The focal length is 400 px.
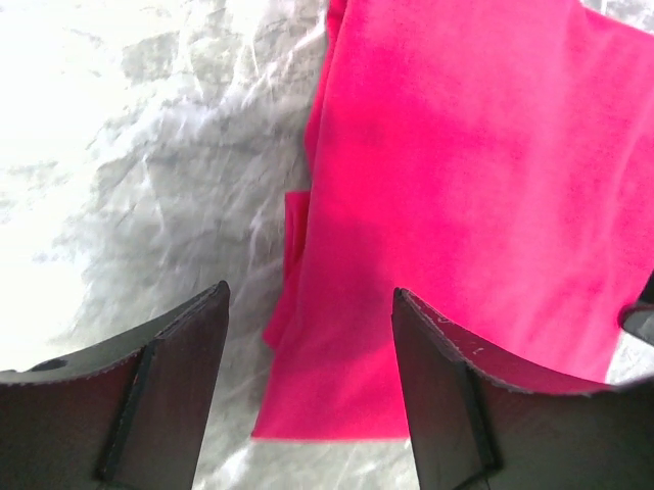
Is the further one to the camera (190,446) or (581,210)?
(581,210)

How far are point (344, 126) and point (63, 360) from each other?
10.9cm

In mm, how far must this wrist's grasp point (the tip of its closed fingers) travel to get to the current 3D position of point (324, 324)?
16

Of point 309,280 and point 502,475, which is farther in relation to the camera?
point 309,280

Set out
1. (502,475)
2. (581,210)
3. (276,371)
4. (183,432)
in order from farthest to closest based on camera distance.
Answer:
(581,210) > (276,371) > (183,432) > (502,475)

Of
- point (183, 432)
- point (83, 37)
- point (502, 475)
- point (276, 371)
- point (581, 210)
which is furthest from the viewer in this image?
point (581, 210)

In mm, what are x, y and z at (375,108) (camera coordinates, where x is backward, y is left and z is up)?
(-143, -18, 50)

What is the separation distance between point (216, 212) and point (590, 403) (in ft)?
0.454

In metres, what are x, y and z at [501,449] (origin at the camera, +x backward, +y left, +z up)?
(-0.060, -0.027, -0.031)

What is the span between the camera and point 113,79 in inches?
5.25

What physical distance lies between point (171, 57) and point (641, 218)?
0.234 m

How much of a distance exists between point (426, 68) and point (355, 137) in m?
0.036

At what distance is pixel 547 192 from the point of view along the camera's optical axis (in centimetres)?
17.9

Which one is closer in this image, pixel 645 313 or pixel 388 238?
pixel 388 238

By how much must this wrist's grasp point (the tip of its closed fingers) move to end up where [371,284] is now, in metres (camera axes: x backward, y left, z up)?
(-0.010, -0.024, 0.003)

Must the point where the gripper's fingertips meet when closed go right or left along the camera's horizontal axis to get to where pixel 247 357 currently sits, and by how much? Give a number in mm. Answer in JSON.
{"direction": "left", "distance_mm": 29}

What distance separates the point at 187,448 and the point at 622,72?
0.228 meters

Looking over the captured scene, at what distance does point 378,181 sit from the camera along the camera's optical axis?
150 mm

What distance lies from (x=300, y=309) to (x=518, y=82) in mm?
126

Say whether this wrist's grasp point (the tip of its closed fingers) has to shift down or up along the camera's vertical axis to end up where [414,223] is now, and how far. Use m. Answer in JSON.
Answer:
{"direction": "up", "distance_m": 0.027}

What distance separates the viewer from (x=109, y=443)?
7.0 cm

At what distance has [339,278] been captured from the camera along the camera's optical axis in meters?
0.155

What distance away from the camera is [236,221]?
0.529 ft

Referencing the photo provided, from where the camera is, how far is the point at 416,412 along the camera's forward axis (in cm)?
11.2

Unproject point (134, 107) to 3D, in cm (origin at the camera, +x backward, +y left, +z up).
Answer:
(-13.8, 6.6, 4.9)

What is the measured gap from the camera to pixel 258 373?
182 mm

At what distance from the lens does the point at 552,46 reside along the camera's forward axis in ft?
0.528
